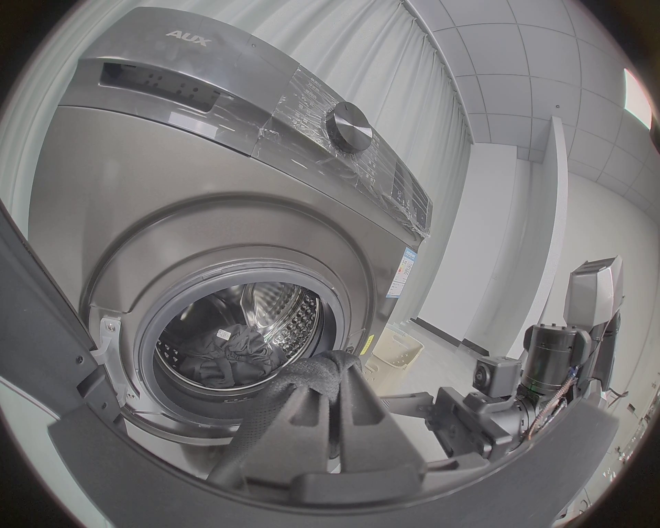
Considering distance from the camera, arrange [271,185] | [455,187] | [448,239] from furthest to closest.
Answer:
1. [448,239]
2. [455,187]
3. [271,185]

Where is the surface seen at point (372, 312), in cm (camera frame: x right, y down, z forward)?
(8.5, 10.1, 34.8)

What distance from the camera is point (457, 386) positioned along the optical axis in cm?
103.1

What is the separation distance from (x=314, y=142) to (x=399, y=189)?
16.7 cm

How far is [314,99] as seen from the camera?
142 millimetres

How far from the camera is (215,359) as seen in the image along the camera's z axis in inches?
12.71

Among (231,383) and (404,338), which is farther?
(404,338)

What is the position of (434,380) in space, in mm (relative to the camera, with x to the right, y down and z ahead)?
(781, 880, 1065)

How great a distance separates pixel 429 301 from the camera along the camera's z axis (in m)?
2.257

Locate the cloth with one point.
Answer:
(275, 405)

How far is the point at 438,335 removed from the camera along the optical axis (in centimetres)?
208.8

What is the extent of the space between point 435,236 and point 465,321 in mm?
1199

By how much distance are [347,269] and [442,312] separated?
246.0 centimetres

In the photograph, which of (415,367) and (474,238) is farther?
(474,238)

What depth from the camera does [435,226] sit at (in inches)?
67.74

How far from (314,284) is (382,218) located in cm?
14.2

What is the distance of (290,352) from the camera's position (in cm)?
41.2

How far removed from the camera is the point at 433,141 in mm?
1253
